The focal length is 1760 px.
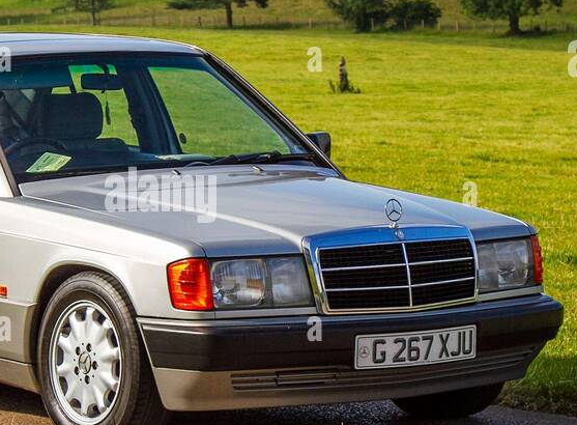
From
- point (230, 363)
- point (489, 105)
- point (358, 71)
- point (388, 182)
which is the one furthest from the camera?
point (358, 71)

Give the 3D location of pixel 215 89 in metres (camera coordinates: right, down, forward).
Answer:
(-0.41, -0.69, 9.85)

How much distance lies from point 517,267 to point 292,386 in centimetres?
149

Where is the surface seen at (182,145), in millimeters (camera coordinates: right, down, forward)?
(-554, -351, 9226)

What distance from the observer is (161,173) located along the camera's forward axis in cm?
879

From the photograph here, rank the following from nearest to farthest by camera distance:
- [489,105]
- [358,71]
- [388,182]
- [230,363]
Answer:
[230,363], [388,182], [489,105], [358,71]

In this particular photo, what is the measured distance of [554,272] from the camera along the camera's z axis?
1597 centimetres

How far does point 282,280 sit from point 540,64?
7077cm

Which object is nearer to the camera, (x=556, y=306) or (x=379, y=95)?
(x=556, y=306)

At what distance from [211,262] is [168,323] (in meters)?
0.32

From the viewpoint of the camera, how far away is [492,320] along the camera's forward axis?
823cm

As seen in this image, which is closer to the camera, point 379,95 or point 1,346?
point 1,346

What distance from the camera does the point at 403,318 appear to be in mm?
7898

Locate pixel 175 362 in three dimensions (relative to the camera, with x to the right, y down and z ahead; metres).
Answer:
(-0.48, 0.64, 7.54)

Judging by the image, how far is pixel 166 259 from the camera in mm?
7581

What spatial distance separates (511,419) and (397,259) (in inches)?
62.2

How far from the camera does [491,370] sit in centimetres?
836

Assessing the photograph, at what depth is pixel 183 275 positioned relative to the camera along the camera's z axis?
297 inches

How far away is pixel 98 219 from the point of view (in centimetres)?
796

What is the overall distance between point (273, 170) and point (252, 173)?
0.20 meters

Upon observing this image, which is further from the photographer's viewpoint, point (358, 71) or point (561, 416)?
point (358, 71)

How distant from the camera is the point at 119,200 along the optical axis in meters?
8.26

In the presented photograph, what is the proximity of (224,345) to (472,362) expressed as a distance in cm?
135
